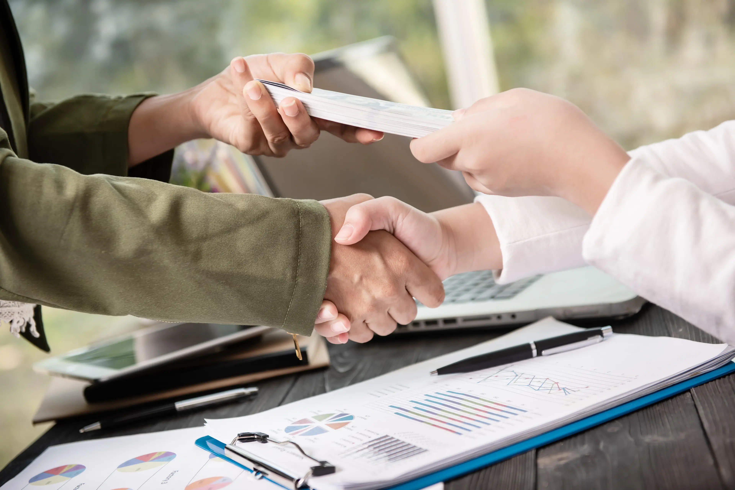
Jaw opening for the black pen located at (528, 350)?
0.010m
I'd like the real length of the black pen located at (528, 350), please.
0.131m
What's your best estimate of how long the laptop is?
0.406m
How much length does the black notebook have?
0.182m
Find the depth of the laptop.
0.933m
